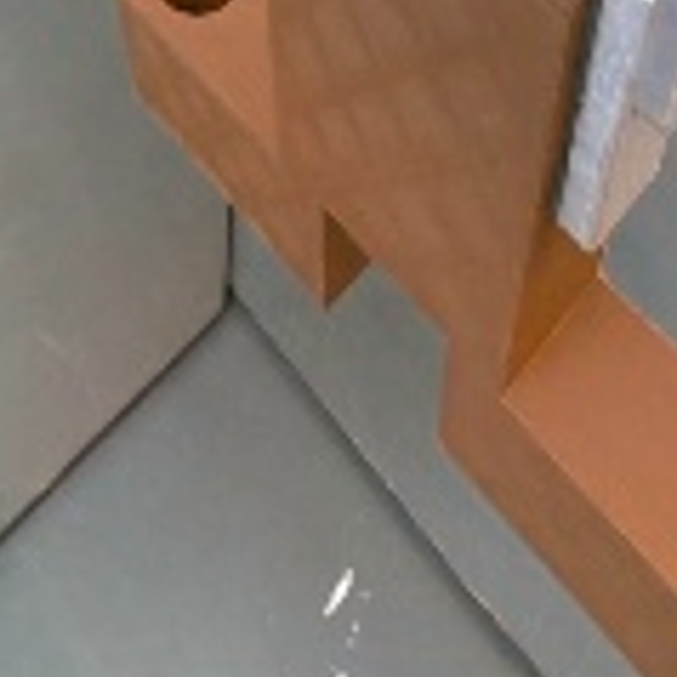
The distance between the lens and the spot at pixel (59, 412) is 0.410 m.
The distance from the camera to the spot at pixel (247, 440) comes out to 0.424 m.
distance from the spot at pixel (59, 412) to the spot at pixel (304, 588) is roughly 0.125 m
Between the spot at pixel (8, 600) and the spot at pixel (543, 298), the one that lies farther from the camera is the spot at pixel (8, 600).
The spot at pixel (247, 440) and the spot at pixel (8, 600) sit about 0.113 m from each other.
The spot at pixel (304, 588) has a depth from the camera of 0.394 m.
